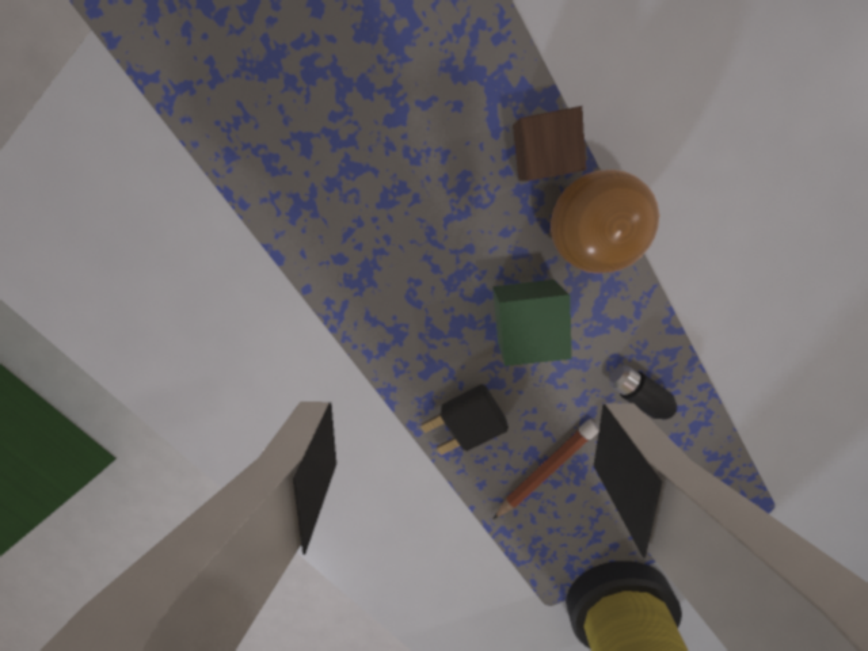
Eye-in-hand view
* **the ball from fingertips, gripper axes (cm; count right and down and forward as positive):** (+7.5, -5.9, +9.9)
* **in-plane offset from the gripper axis to the block near [549, 144] (cm; count right and down as positive):** (+5.0, -9.6)
* **the pencil fingertip range (cm):** 20.4
* **which closer to hand, the plug near [469, 419] or the plug near [643, 392]:** plug near [469, 419]
* **end effector approach offset of the cube near [533, 322] (cm):** 11.5
* **lateral and vertical fingertip move to pixel [57, 174] (cm; use signs: + is right and down):** (-25.2, -8.2)
* **fingertips → pixel [457, 650] (cm):** 37.2
